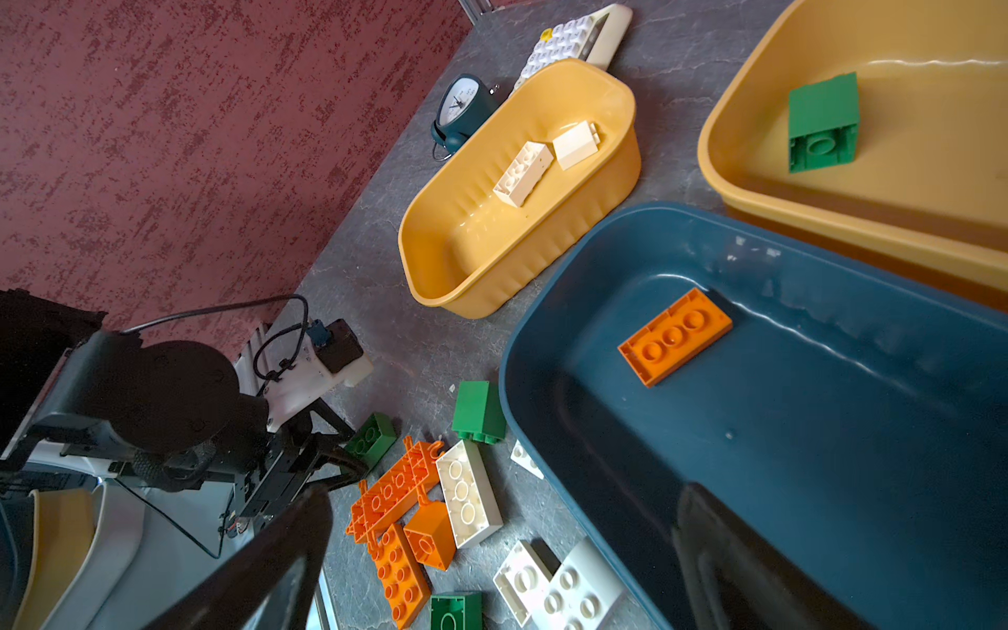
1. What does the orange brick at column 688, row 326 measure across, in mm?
The width of the orange brick at column 688, row 326 is 34mm.
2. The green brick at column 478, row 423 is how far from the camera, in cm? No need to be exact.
The green brick at column 478, row 423 has a depth from the camera of 28cm.
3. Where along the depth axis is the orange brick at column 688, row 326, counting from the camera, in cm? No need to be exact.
Looking through the camera, the orange brick at column 688, row 326 is about 23cm away.
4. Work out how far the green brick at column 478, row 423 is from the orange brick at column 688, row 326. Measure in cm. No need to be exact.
The green brick at column 478, row 423 and the orange brick at column 688, row 326 are 16cm apart.
